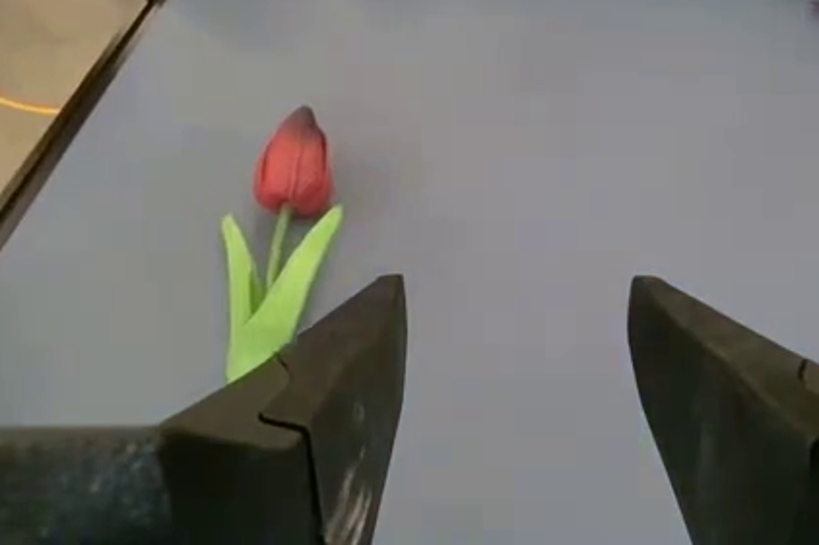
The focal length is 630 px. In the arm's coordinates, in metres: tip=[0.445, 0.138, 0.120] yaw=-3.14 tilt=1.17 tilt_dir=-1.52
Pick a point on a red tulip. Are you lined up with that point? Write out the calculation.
Red tulip: at (294, 163)
Where the gripper would land, going straight down: (532, 538)
Gap right in the picture ≈ -0.091 m
Gap up in the picture ≈ 0.136 m
Picture right, in the arm's axes = (cos(yaw), sin(yaw)) = (cos(-3.14), sin(-3.14)) = (-1.000, -0.002)
Picture up, in the arm's axes = (-sin(yaw), cos(yaw)) = (0.002, -1.000)
Move = gap right × picture right + gap up × picture up = -0.091 × (-1.000, -0.002) + 0.136 × (0.002, -1.000) = (0.091, -0.136) m
New position = tip + move = (0.445, 0.138) + (0.091, -0.136) = (0.536, 0.002) m
Distance to move = √(0.091² + (-0.136)²) = 0.164 m
Lined up (within 0.02 m)? 0.164 ≥ 0.02, so no
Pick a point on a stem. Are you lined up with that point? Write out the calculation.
Stem: at (286, 208)
Where the gripper would land, going straight down: (532, 538)
Gap right in the picture ≈ -0.096 m
Gap up in the picture ≈ 0.124 m
Picture right, in the arm's axes = (cos(yaw), sin(yaw)) = (cos(-3.14), sin(-3.14)) = (-1.000, -0.002)
Picture up, in the arm's axes = (-sin(yaw), cos(yaw)) = (0.002, -1.000)
Move = gap right × picture right + gap up × picture up = -0.096 × (-1.000, -0.002) + 0.124 × (0.002, -1.000) = (0.096, -0.124) m
New position = tip + move = (0.445, 0.138) + (0.096, -0.124) = (0.541, 0.014) m
Distance to move = √(0.096² + (-0.124)²) = 0.157 m
Lined up (within 0.02 m)? 0.157 ≥ 0.02, so no
